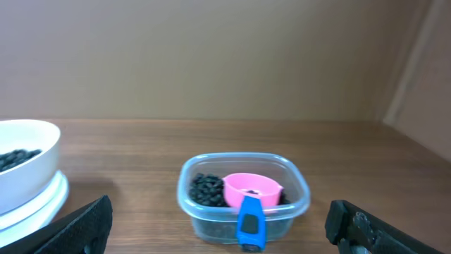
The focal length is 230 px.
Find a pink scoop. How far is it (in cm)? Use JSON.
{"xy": [242, 183], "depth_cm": 33.1}
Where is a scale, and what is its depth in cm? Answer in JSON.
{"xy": [32, 216], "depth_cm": 28.1}
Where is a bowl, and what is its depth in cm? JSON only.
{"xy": [30, 135], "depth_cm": 34.9}
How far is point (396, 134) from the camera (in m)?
0.60
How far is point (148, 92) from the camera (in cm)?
59.3
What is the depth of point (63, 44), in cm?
53.0
